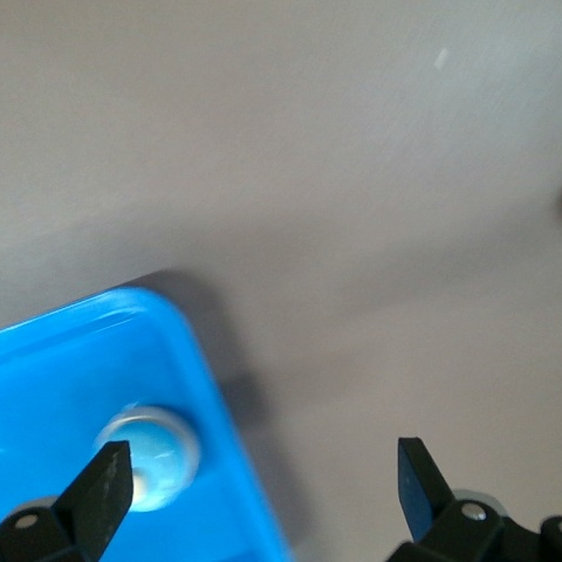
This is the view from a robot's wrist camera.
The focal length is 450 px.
Q: Which way should the wrist camera pan, left or right, to bring the tray seen at (35, 375) to the middle of the image?
A: left
Q: If each half of the frame held a separate inventory, which half's inventory, right or left, would contain the bell seen at (148, 454)?
A: left
Q: Tapping the bell seen at (148, 454) on its right edge sends it which way, away from the centre or toward the centre of the image?
A: away from the centre
